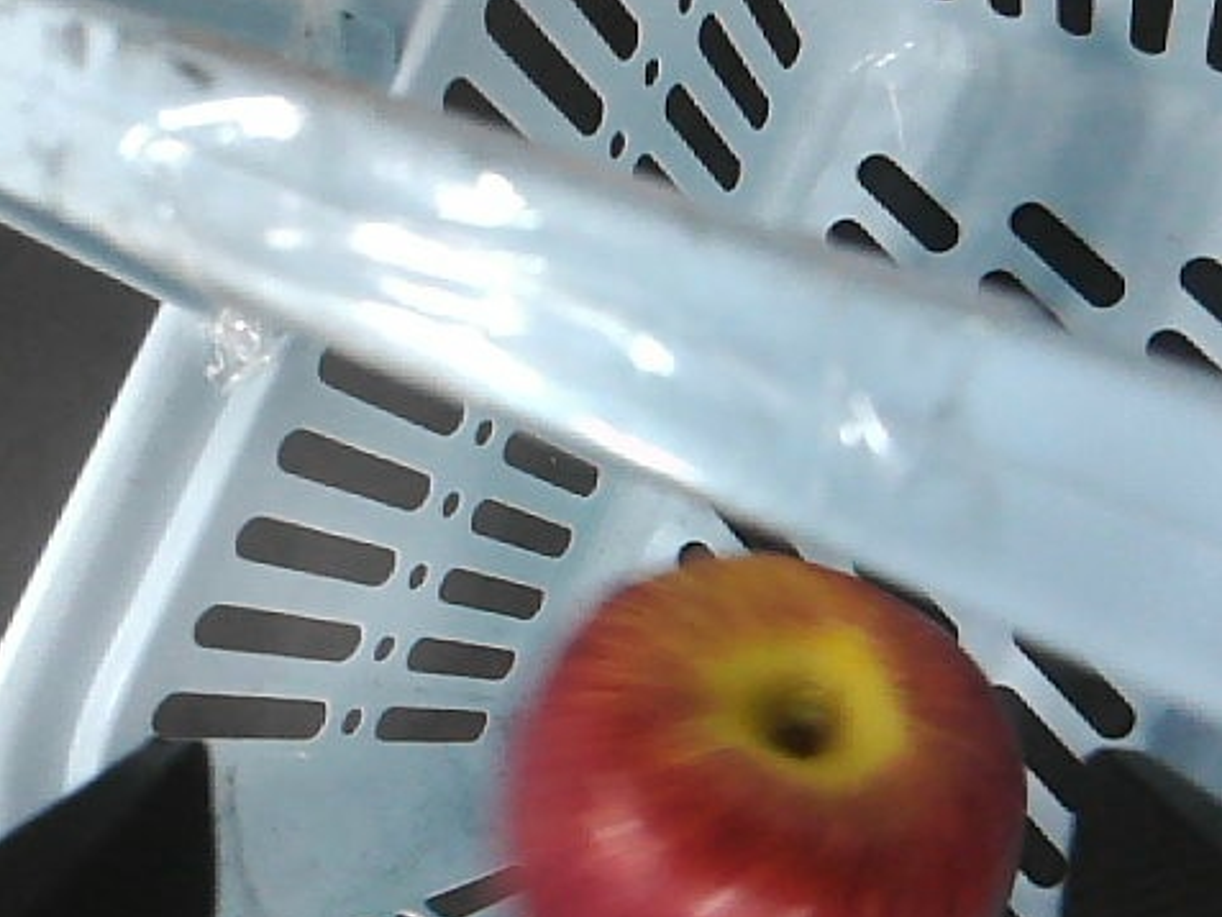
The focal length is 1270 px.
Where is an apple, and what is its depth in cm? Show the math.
Location: (764, 790)
Edge pixels: (513, 740), (1007, 892)
Span in pixels = √((1007 − 513)² + (892 − 740)²) = 517 px
Physical span ≈ 7.5 cm
Distance = focal length × physical span / span in pixels = 1270 × 7.5 / 517 = 18.4 cm
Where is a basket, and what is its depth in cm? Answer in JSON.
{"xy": [1169, 152], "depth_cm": 29.2}
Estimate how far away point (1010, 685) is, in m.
0.28
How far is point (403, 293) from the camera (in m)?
0.08
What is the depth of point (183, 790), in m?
0.11
